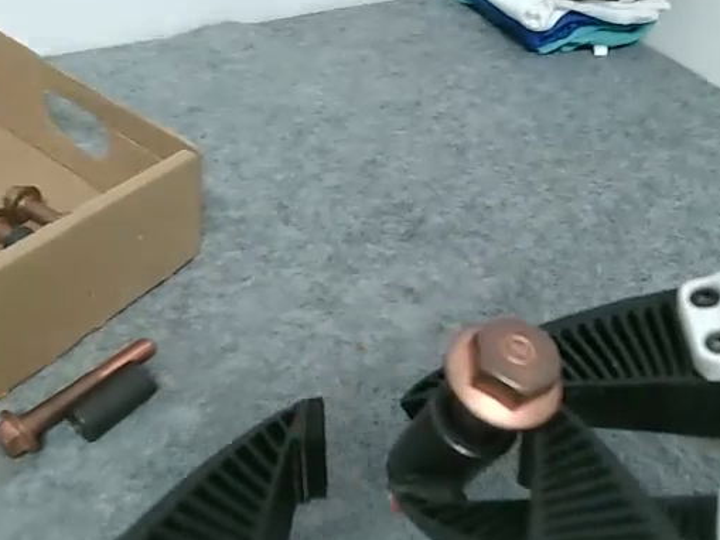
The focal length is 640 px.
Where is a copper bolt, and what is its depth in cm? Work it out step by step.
Pixel: (501, 368)
Endpoints: (451, 389), (560, 362)
Size in pixels = √((560 - 451)² + (389 - 362)²) = 112 px
Real size ≈ 1.9 cm
Depth = focal length × real size / size in pixels = 640 × 1.9 / 112 = 10.9 cm
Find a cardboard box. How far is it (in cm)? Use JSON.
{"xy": [2, 311], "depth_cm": 24.7}
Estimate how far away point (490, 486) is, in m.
0.28
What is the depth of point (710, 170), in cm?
50.8
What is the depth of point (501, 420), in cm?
10.9
